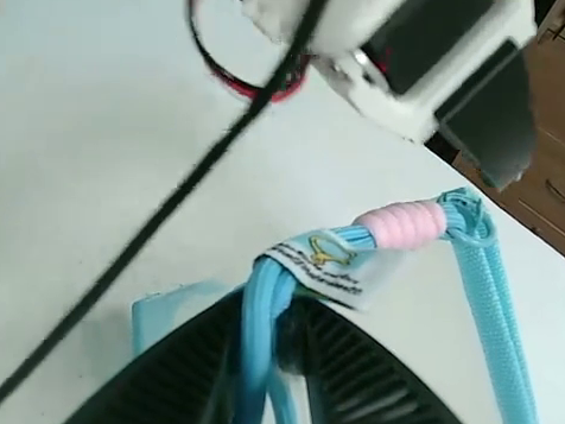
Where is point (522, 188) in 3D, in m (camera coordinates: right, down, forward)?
(0.568, -0.056, 1.249)

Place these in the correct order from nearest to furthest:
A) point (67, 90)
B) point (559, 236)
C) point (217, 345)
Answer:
1. point (217, 345)
2. point (67, 90)
3. point (559, 236)

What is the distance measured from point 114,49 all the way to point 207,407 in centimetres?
49.8

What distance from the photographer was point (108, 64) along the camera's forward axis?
0.51 metres

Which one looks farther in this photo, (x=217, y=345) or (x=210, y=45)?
(x=210, y=45)

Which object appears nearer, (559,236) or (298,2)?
(298,2)

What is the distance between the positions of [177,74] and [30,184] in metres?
0.19

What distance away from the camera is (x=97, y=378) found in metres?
0.33

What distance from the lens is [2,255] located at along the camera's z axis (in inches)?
14.26

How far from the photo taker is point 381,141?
536mm

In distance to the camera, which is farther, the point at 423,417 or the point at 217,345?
the point at 217,345

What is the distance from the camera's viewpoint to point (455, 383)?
1.247 feet

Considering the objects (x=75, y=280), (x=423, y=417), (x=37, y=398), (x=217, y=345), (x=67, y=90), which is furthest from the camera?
(x=67, y=90)

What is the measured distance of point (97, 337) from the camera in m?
0.34

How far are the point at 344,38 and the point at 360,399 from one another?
0.07 meters

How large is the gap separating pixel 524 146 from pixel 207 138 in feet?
1.15

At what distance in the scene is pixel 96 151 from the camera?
441 mm

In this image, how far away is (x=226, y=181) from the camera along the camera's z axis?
0.45 meters

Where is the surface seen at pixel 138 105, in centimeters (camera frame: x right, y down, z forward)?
(-12.9, -9.6, 48.8)

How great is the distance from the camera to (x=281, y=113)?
0.53 m

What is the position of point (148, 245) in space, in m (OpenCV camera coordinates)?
(-0.098, 0.025, 0.396)

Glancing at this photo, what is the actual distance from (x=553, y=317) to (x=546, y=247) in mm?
78

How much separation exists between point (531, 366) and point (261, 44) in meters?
0.42
